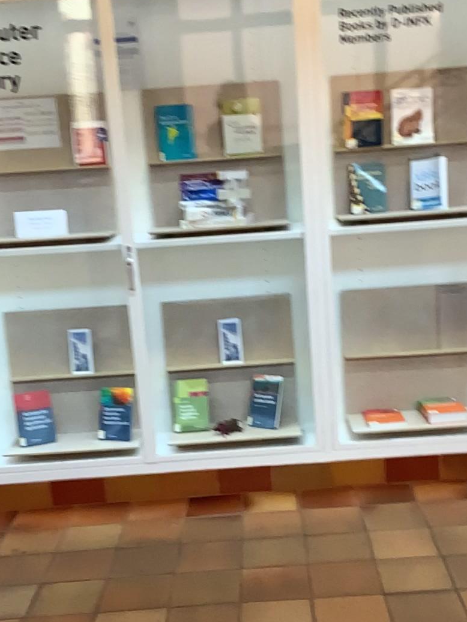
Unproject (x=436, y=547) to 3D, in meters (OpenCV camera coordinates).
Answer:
(0.76, 0.89, 3.55)

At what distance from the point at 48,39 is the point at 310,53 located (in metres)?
1.18

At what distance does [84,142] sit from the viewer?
4.29 m

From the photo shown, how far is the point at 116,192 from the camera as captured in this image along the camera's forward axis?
4.28 meters

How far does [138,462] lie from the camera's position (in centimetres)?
432

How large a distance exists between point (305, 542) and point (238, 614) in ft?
1.98

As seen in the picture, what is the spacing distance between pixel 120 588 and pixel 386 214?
6.60ft

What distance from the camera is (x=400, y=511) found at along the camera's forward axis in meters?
3.91

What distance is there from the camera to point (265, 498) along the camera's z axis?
4.14m

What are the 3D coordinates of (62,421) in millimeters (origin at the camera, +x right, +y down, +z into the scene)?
(-807, 524, 4524)

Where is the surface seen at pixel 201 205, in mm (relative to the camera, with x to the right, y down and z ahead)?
(-135, -451, 4140)

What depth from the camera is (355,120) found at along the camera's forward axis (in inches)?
167

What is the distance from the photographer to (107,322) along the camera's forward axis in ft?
14.7

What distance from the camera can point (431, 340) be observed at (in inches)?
176

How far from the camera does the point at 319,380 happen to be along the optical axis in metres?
4.17
